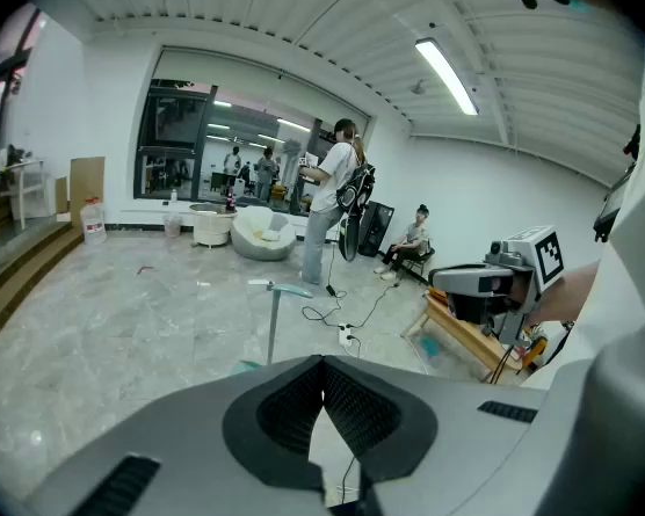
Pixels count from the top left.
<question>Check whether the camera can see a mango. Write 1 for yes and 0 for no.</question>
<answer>0</answer>
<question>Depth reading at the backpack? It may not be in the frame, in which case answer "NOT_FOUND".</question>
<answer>approximately 1.40 metres</answer>
